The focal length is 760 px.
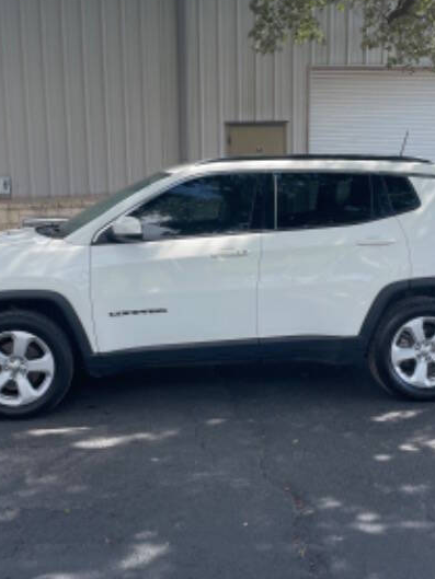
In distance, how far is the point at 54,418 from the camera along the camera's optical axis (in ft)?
17.5

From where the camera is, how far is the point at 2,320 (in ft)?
16.8

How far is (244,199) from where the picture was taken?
17.9 feet

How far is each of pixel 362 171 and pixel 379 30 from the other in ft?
20.9

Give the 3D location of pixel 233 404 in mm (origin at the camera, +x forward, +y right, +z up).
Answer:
(5677, 121, -857)

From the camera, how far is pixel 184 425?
5246mm

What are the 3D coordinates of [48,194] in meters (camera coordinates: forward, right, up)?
(13.10, -2.93, 1.65)

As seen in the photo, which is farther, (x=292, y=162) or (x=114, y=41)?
(x=114, y=41)

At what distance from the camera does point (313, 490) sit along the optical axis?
421cm

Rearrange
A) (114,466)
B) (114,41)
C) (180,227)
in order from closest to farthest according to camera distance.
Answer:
(114,466) < (180,227) < (114,41)

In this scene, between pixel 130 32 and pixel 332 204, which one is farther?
pixel 130 32

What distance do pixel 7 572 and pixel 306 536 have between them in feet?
4.61

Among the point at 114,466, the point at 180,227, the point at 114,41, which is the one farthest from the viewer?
the point at 114,41

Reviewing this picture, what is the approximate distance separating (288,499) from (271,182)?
92.8 inches

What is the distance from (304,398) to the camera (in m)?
5.79

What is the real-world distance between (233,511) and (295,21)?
8418 millimetres

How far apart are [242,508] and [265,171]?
2.52 metres

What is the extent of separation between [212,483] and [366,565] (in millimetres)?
1128

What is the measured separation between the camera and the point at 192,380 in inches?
246

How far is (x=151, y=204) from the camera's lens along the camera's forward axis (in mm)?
5361

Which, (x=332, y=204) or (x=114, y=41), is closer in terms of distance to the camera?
(x=332, y=204)

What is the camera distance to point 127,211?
5288mm

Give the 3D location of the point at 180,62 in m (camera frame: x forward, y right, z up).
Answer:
(13.16, -0.65, 3.95)
